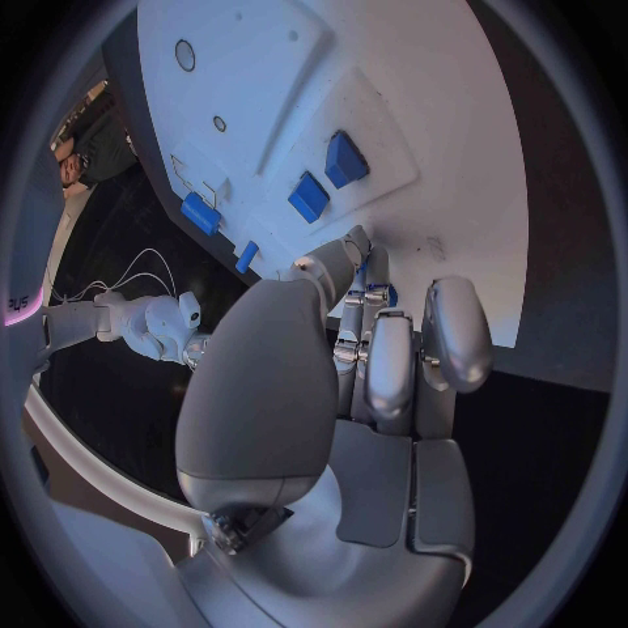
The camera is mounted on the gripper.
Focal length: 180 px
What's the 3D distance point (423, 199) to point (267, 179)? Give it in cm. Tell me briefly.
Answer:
~12.2 cm
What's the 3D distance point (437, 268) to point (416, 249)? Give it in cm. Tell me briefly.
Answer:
~2.1 cm
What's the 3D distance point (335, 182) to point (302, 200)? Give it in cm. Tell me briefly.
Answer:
~3.0 cm
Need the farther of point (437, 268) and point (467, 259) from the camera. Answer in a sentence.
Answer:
Point (437, 268) is farther.
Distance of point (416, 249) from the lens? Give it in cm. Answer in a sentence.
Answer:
Point (416, 249) sits about 11.2 cm away.
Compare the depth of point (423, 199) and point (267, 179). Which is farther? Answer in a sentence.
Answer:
It would be point (267, 179).
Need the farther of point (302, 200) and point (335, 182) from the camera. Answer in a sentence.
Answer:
That's point (302, 200).
